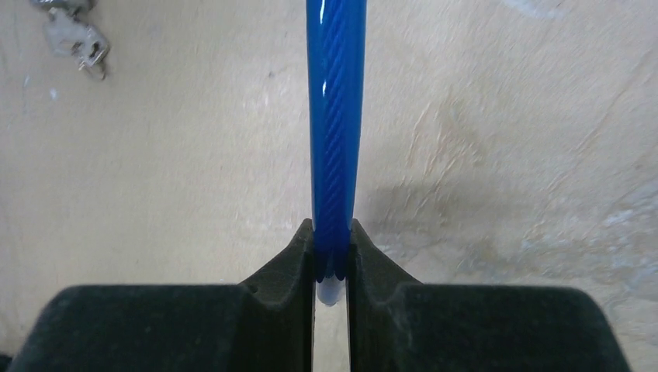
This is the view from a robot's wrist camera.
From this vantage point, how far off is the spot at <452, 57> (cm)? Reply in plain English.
The spot at <452, 57> appears at a camera distance of 14.6 centimeters.

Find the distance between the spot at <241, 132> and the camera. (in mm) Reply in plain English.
The range from the camera to the spot at <241, 132> is 184 millimeters.

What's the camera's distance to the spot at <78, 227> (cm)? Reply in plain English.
The range from the camera to the spot at <78, 227> is 24.3 centimeters.

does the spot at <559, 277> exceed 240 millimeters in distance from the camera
no

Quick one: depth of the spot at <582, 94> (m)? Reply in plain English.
Looking through the camera, the spot at <582, 94> is about 0.137 meters away.

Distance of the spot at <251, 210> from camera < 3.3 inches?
no

